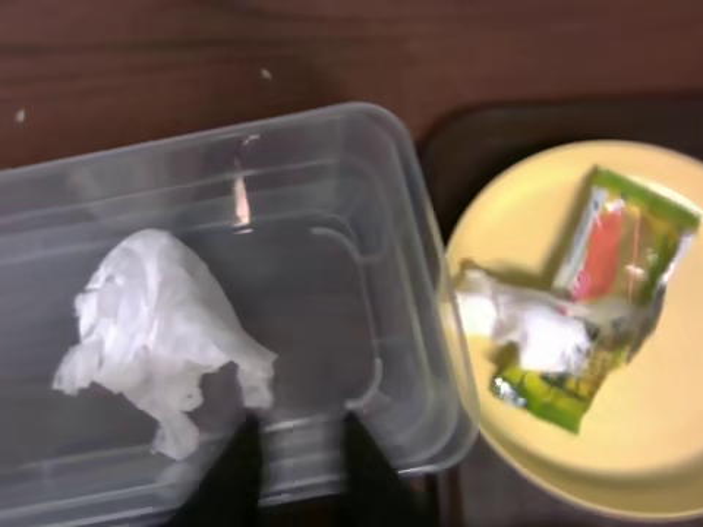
In image terms, is the yellow plate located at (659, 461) left of the end effector? Answer yes or no.
=> No.
Where along the depth axis is the yellow plate, counting from the camera (metres)?
=> Approx. 0.24 meters.
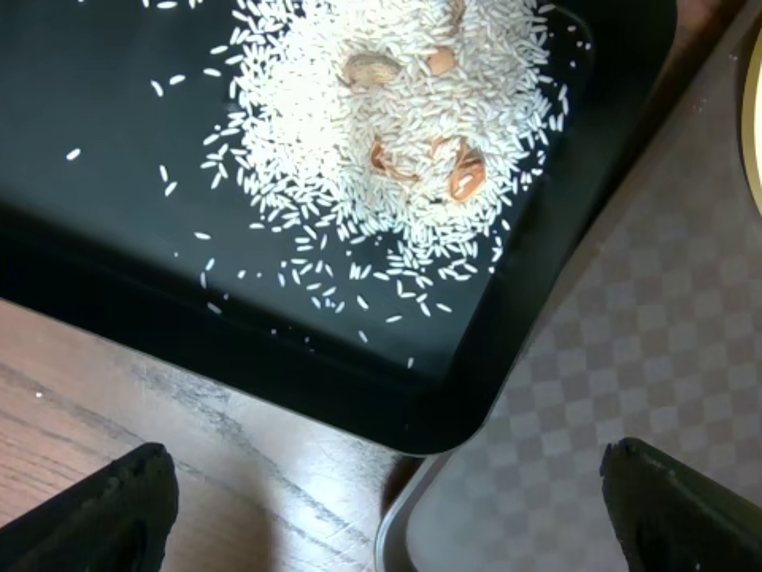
In image terms, is the black tray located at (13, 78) left of the end effector? Answer yes or no.
=> Yes.
Where along the depth axis is the black tray, counting from the camera (metres)?
=> Approx. 0.20 meters.
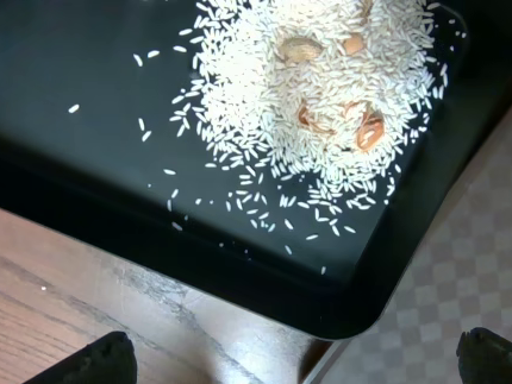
In image terms, is the black tray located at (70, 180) left of the end effector? Answer yes or no.
=> Yes.
Where along the depth axis is the black tray, counting from the camera (metres)?
=> Approx. 0.21 meters.
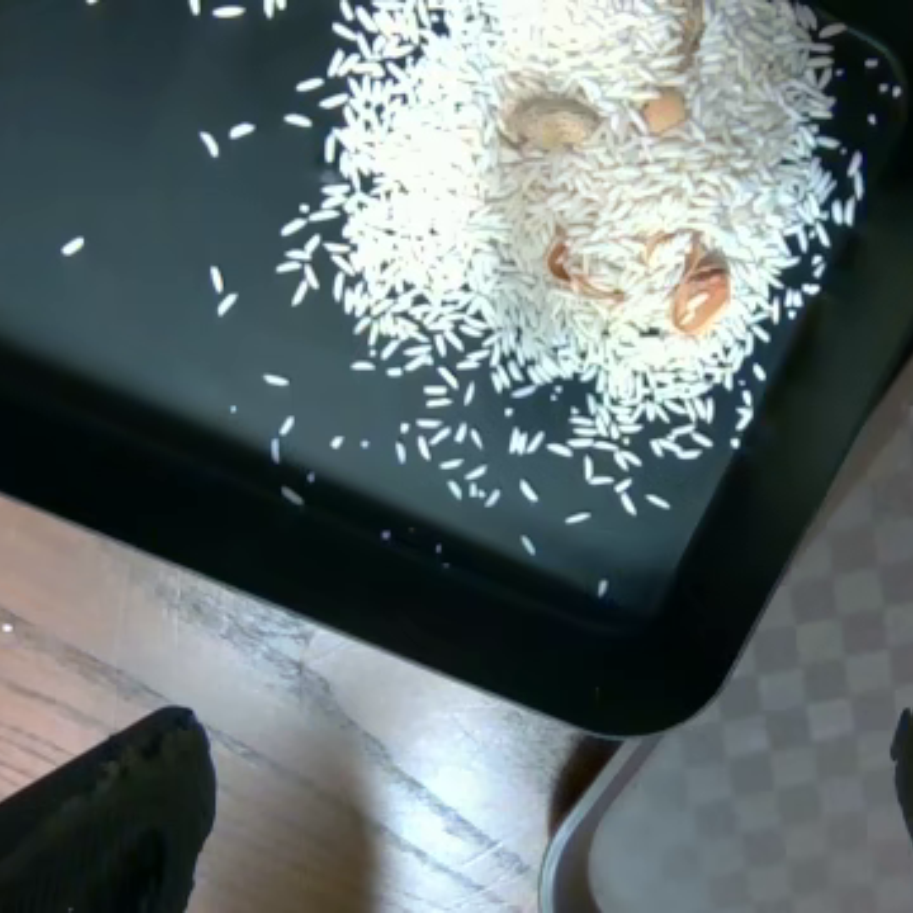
In image terms, is the black tray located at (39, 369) left of the end effector? Answer yes or no.
=> Yes.
Where along the depth axis is the black tray, counting from the camera (metres)?
=> Approx. 0.21 meters.
